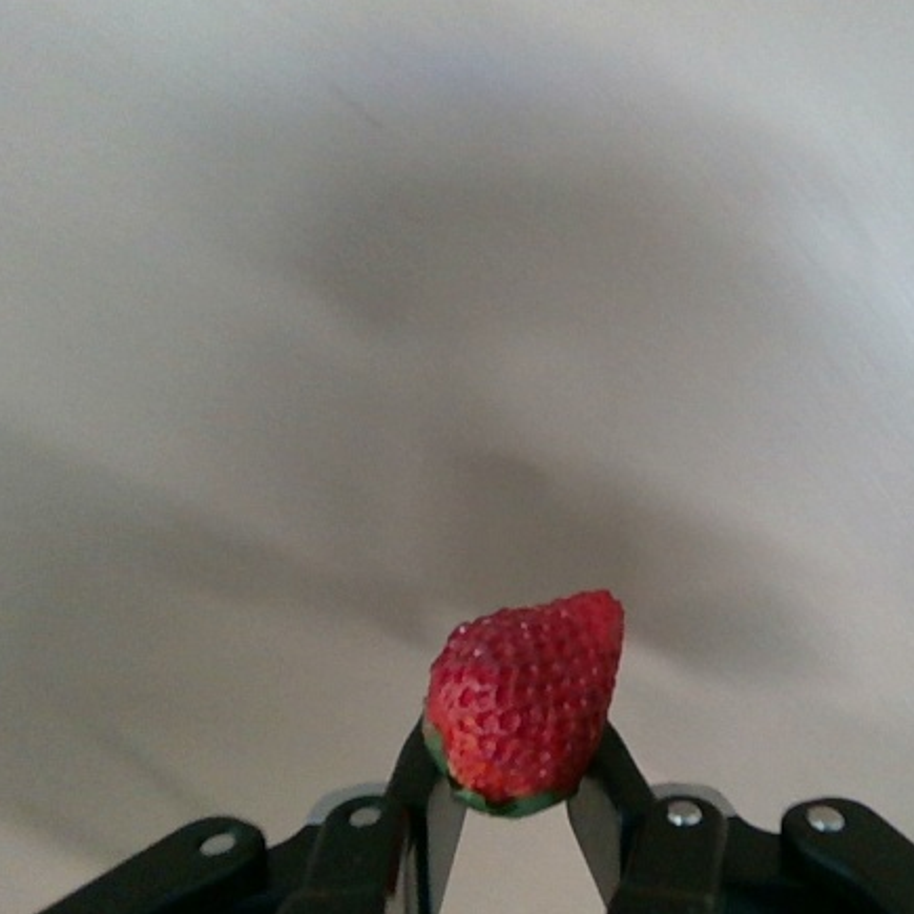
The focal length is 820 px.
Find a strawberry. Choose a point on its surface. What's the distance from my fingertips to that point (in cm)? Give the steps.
Where the fingertips would meet: pixel (521, 746), depth ≈ 16.4 cm
Strawberry: pixel (520, 677), depth ≈ 12.8 cm
Forward = object depth - fingertip depth = 12.8 - 16.4 = -3.6 cm
Right of the fingertips ≈ 0.2 cm
Down from the fingertips ≈ -2.4 cm
Straight-line distance = √(forward² + right² + down²) = √((-3.6)² + 0.2² + (-2.4)²) = 4.3 cm
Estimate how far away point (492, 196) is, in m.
0.173
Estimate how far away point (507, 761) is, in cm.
12.3
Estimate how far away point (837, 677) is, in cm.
19.3
